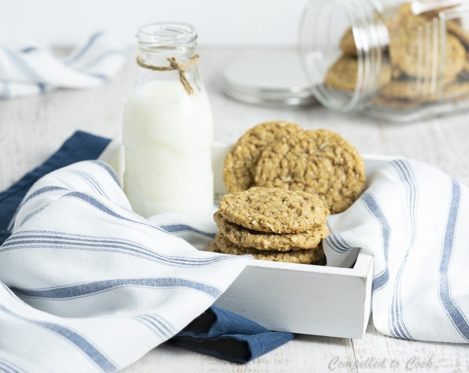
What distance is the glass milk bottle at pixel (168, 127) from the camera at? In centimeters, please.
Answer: 74.2 centimeters
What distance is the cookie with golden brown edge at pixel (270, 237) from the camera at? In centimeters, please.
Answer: 65.4 centimeters
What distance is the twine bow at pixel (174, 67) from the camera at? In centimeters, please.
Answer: 73.0 centimeters
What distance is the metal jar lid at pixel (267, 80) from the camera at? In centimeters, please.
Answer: 115.9 centimeters
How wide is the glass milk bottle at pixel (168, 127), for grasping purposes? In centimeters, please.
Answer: 6.7 centimeters
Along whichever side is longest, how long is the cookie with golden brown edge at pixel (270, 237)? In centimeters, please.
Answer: 7.0 centimeters
